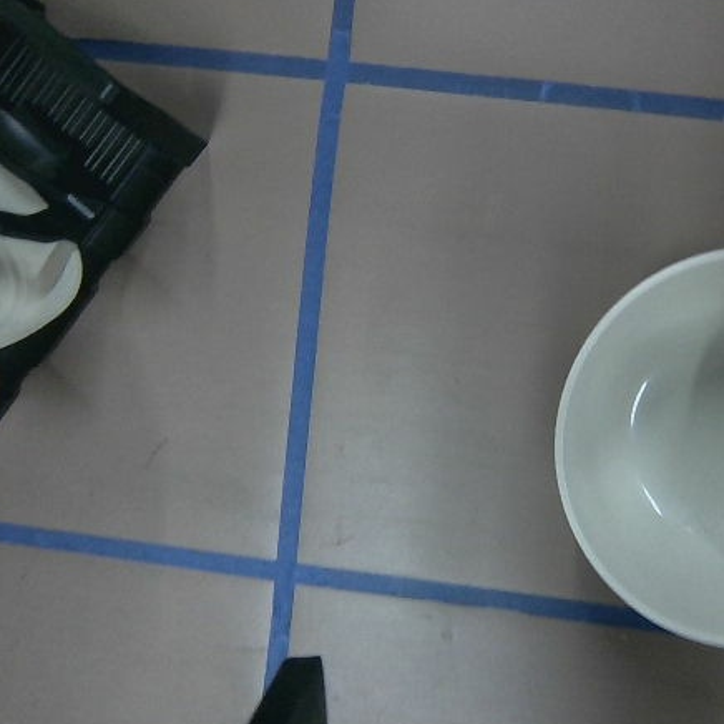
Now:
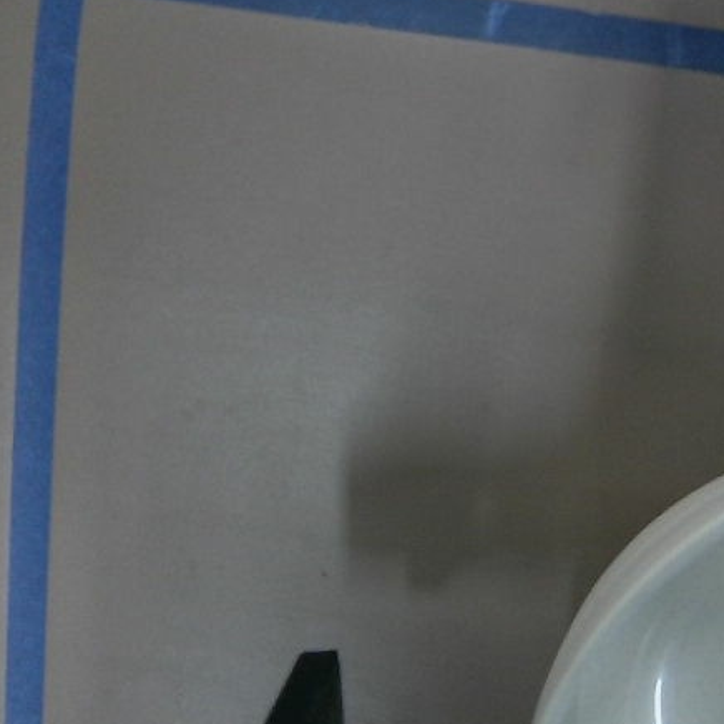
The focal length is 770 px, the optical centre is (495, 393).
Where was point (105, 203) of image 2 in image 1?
[351, 186]
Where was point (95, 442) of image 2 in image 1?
[340, 307]
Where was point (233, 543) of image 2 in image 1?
[408, 361]
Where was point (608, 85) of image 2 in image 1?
[601, 122]
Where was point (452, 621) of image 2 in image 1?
[524, 403]
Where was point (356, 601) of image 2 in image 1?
[472, 393]
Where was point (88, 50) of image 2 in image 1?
[346, 112]
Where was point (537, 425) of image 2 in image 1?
[568, 295]
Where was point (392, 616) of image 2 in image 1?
[492, 401]
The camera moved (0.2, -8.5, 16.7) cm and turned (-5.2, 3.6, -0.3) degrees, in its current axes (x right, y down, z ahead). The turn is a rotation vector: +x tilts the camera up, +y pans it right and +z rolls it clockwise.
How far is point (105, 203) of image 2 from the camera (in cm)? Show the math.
In image 1: (351, 186)
Lens distortion: small
Corrected for the turn = (351, 186) rotated by (5.2, -3.6, 0.3) degrees = (296, 104)
Parallax in x = 296 - 105 = 191 px
Pixels from centre = 296 - 495 = -199 px
Depth = (focal length * move right - pixels from centre * move ahead) / parallax = (770 * 0.2 - (-199) * 16.7) / 191 = (154 - (-3323.3)) / 191 = 3477.3 / 191 = 18.2 cm
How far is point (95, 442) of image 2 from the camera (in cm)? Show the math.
In image 1: (340, 307)
Lens distortion: small
Corrected for the turn = (340, 307) rotated by (5.2, -3.6, 0.3) degrees = (287, 232)
Parallax in y = 232 - 442 = -210 px
Pixels from centre = 232 - 393 = -161 px
Depth = (focal length * move down - pixels from centre * move ahead) / parallax = (770 * (-8.5) - (-161) * 16.7) / (-210) = (-6545 - (-2688.7)) / (-210) = -3856.3 / (-210) = 18.4 cm
